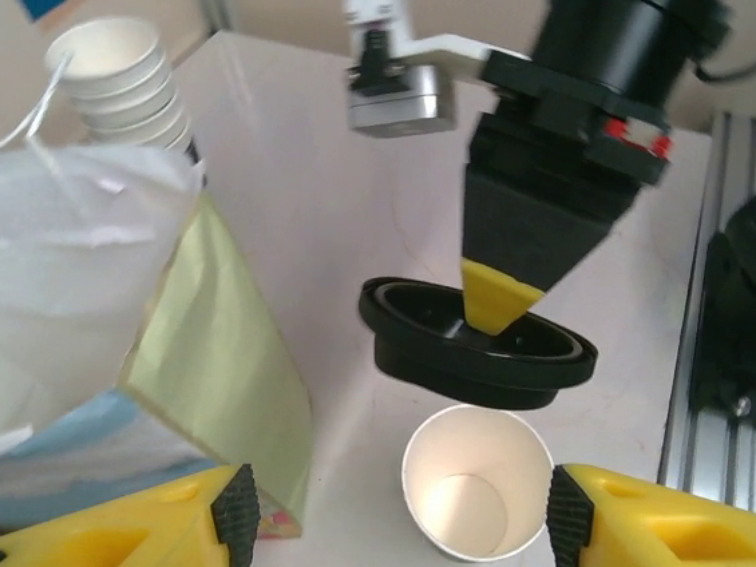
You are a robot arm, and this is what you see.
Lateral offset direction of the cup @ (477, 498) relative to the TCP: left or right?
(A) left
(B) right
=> B
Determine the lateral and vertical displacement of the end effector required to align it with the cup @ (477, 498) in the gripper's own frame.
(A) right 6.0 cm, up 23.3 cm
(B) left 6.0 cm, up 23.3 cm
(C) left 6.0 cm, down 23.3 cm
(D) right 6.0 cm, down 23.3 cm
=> D
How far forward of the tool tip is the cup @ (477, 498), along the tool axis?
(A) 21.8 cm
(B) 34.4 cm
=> A
